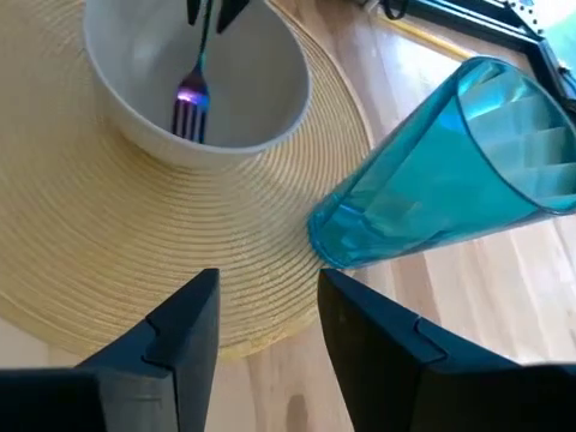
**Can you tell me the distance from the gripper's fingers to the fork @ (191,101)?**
20.0 cm

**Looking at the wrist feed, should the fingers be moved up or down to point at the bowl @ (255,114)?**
up

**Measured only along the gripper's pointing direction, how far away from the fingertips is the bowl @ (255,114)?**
20.8 cm

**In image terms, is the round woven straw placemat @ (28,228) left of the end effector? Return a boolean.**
true

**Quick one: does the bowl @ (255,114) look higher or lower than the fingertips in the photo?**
higher

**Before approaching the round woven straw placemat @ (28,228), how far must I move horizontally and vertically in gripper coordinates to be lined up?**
13.8 cm left, then 3.3 cm down

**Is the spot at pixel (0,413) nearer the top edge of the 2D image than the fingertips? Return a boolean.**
false

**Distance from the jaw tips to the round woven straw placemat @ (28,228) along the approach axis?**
12.1 cm

